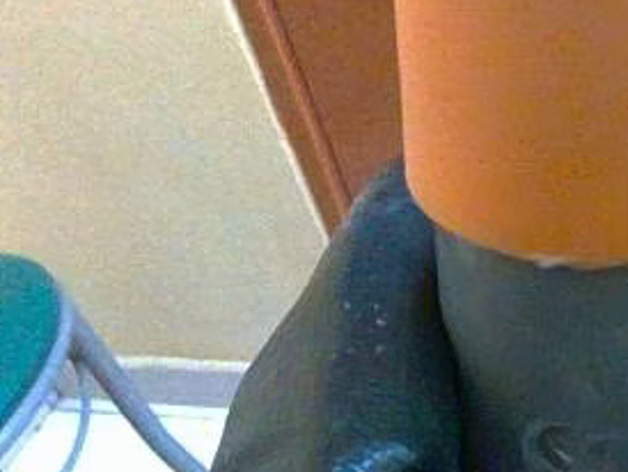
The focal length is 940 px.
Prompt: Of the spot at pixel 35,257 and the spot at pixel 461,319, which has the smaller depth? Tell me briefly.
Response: Should be the spot at pixel 461,319.

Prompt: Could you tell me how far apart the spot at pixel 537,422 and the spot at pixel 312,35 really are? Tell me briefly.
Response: Close to 78.2 cm.

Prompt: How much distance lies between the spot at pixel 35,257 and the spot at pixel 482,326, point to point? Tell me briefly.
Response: 113.5 cm

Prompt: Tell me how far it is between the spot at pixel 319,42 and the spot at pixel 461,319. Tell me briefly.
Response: About 78.1 cm apart.

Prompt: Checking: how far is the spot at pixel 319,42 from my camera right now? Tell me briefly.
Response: I'd say 82.6 cm.

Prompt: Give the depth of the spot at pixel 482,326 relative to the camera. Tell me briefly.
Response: Somewhere near 6.4 cm.

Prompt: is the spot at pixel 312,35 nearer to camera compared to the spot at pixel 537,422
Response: Nope.

